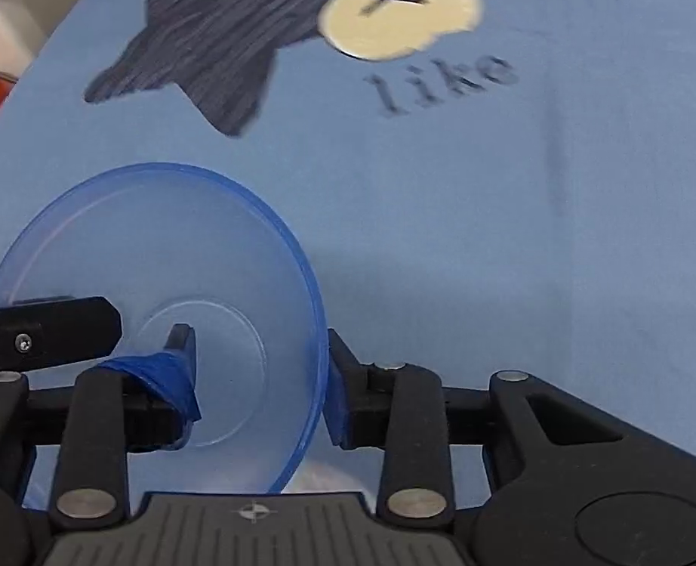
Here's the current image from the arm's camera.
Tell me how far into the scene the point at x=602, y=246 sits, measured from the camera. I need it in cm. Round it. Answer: 25 cm
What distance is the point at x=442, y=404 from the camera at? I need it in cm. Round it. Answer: 9 cm
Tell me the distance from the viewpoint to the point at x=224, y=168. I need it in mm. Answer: 308 mm
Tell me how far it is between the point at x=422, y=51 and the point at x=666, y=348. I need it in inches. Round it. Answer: 9 in
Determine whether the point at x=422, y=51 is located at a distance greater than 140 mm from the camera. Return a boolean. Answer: true
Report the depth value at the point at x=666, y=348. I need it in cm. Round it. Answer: 22 cm
